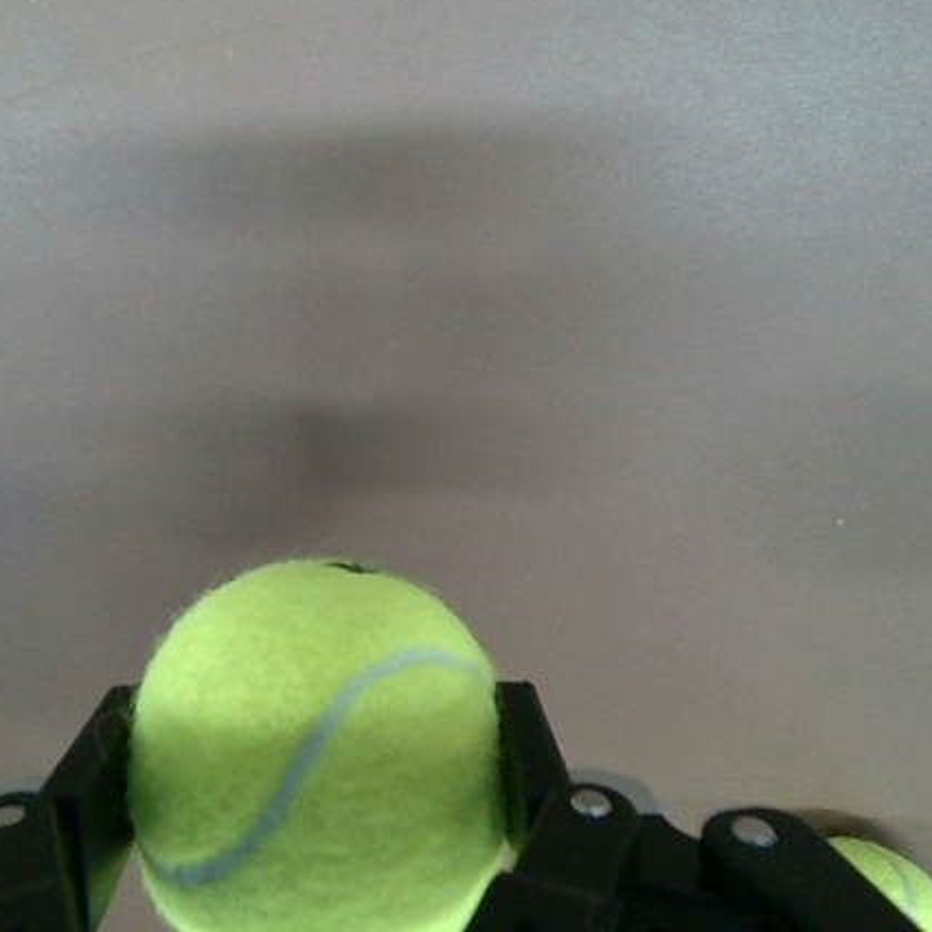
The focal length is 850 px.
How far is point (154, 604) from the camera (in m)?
0.369
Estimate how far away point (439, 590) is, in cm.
33.7
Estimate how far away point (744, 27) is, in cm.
25.7
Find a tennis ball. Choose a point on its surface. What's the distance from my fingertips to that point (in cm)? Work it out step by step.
Where the fingertips would meet: pixel (322, 718), depth ≈ 16.4 cm
Tennis ball: pixel (316, 746), depth ≈ 12.1 cm
Ahead = object depth − fingertip depth = 12.1 − 16.4 = -4.3 cm
Right of the fingertips ≈ 0.2 cm
Down from the fingertips ≈ -1.1 cm
Distance = √(ahead² + right² + down²) = √((-4.3)² + 0.2² + (-1.1)²) = 4.4 cm
